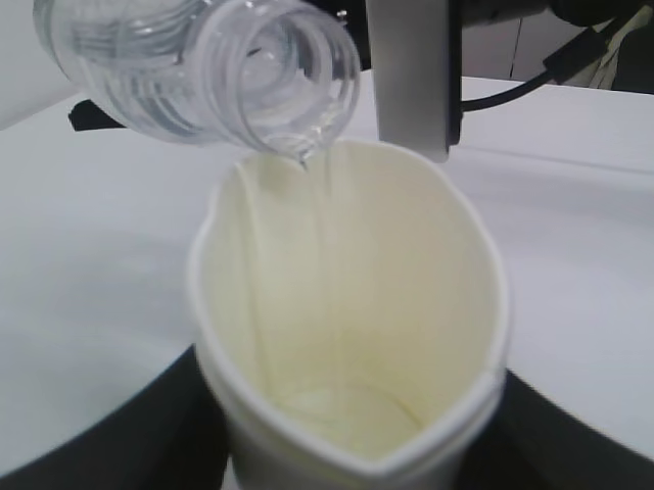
### Who is nearer to the camera, the point at [638, 176] or the point at [13, 362]?
point at [13, 362]

### If you measured from the camera, would the point at [9, 219] or the point at [60, 366] be closer?
point at [60, 366]

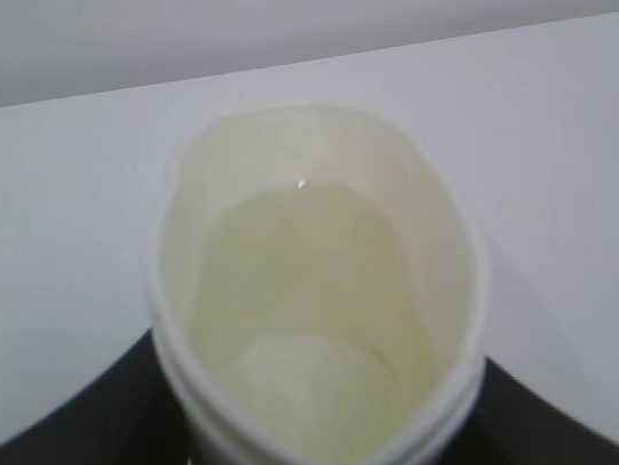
### Who is nearer to the camera, the point at [527, 22] or the point at [17, 310]?
point at [17, 310]

### If you measured from the camera, would the point at [491, 93] or the point at [24, 312] be closer?
point at [24, 312]

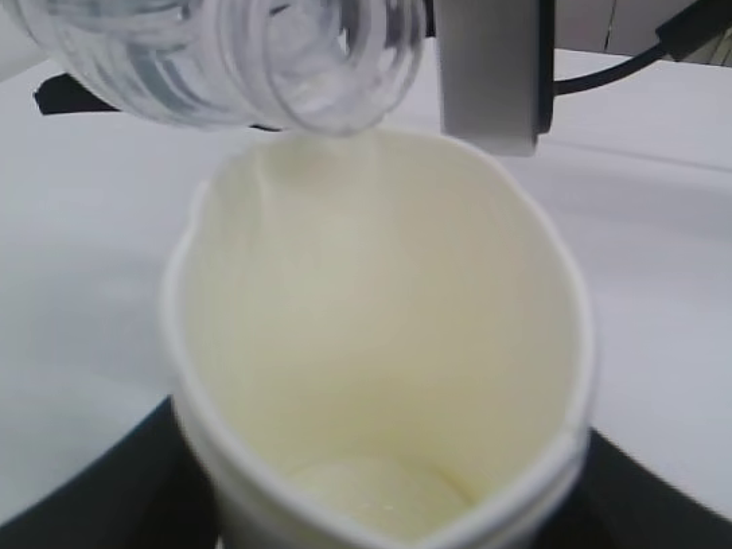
### Who is nearer to the camera, the point at [563, 151] or the point at [699, 493]?
point at [699, 493]

### If you measured from the camera, would the point at [214, 491] or the point at [77, 373] be closer?
point at [214, 491]

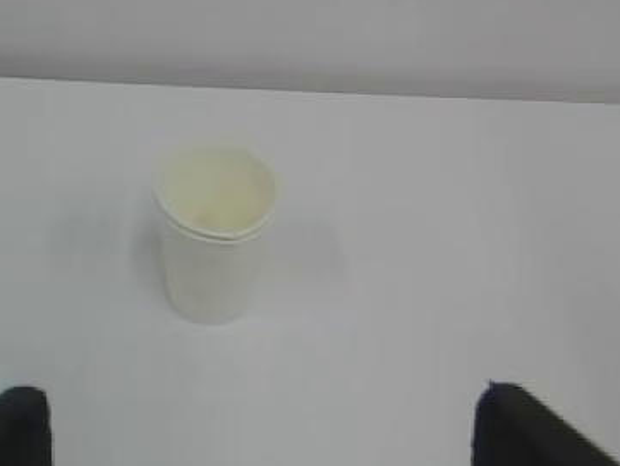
### Who is nearer to the camera, the point at [431, 305] or the point at [0, 88]?
point at [431, 305]

### If you measured from the camera, would the point at [516, 425] or the point at [445, 52] be closer?
point at [516, 425]

